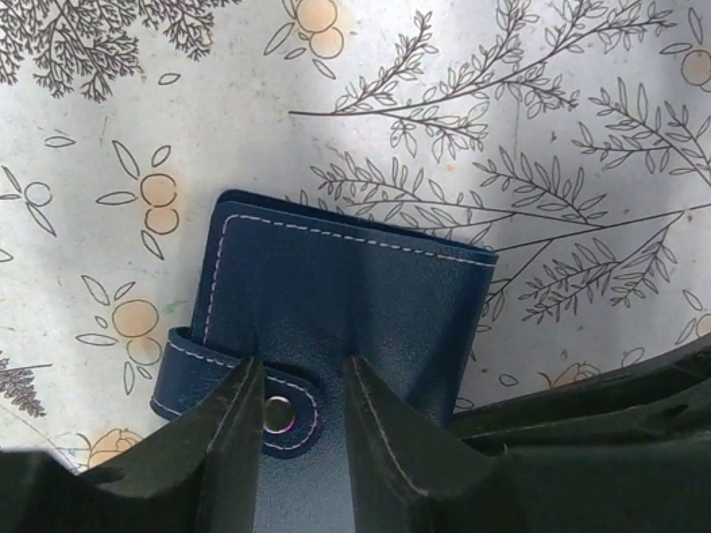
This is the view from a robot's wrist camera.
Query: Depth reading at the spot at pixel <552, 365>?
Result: About 181 mm.
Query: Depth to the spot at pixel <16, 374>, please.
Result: Its depth is about 157 mm.
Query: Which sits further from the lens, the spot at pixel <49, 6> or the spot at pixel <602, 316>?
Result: The farther one is the spot at pixel <602, 316>.
